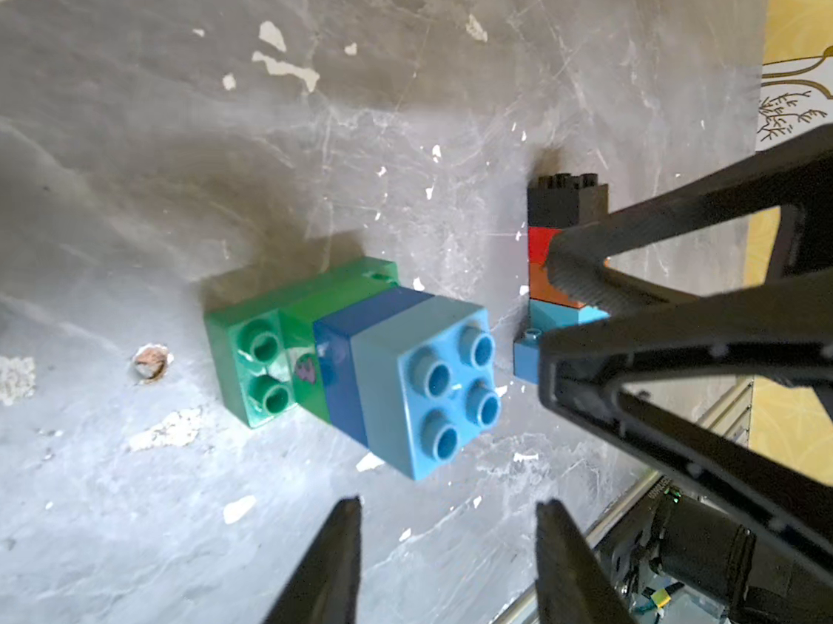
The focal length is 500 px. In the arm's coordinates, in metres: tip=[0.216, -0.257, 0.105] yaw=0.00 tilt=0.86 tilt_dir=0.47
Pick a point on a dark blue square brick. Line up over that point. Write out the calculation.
Dark blue square brick: at (343, 370)
Going straight down, the gripper lands at: (256, 406)
Error right in the image ≈ 0.009 m
Error up in the image ≈ 0.016 m
Image right, in the arm's axes = (cos(yaw), sin(yaw)) = (cos(0.00), sin(0.00)) = (1.000, 0.000)
Image up, in the arm's axes = (-sin(yaw), cos(yaw)) = (0.000, 1.000)
Move = error right × image right + error up × image up = 0.009 × (1.000, 0.000) + 0.016 × (0.000, 1.000) = (0.009, 0.016) m
Target = tip + move = (0.216, -0.257) + (0.009, 0.016) = (0.225, -0.241) m
Length of the move = √(0.009² + 0.016²) = 0.018 m
Lined up to begin with (within 0.02 m)? 0.018 < 0.02, so yes
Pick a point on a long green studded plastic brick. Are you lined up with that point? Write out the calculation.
Long green studded plastic brick: at (258, 367)
Going straight down, the gripper lands at: (256, 406)
Error right in the image ≈ 0.001 m
Error up in the image ≈ 0.011 m
Image right, in the arm's axes = (cos(yaw), sin(yaw)) = (cos(0.00), sin(0.00)) = (1.000, 0.000)
Image up, in the arm's axes = (-sin(yaw), cos(yaw)) = (0.000, 1.000)
Move = error right × image right + error up × image up = 0.001 × (1.000, 0.000) + 0.011 × (0.000, 1.000) = (0.001, 0.011) m
Target = tip + move = (0.216, -0.257) + (0.001, 0.011) = (0.217, -0.246) m
Length of the move = √(0.001² + 0.011²) = 0.011 m
Lined up (within 0.02 m)? 0.011 < 0.02, so yes
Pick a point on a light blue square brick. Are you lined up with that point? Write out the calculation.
Light blue square brick: at (433, 391)
Going straight down, the gripper lands at: (256, 406)
Error right in the image ≈ 0.016 m
Error up in the image ≈ 0.016 m
Image right, in the arm's axes = (cos(yaw), sin(yaw)) = (cos(0.00), sin(0.00)) = (1.000, 0.000)
Image up, in the arm's axes = (-sin(yaw), cos(yaw)) = (0.000, 1.000)
Move = error right × image right + error up × image up = 0.016 × (1.000, 0.000) + 0.016 × (0.000, 1.000) = (0.016, 0.016) m
Target = tip + move = (0.216, -0.257) + (0.016, 0.016) = (0.232, -0.241) m
Length of the move = √(0.016² + 0.016²) = 0.023 m
Lined up (within 0.02 m)? 0.023 ≥ 0.02, so no
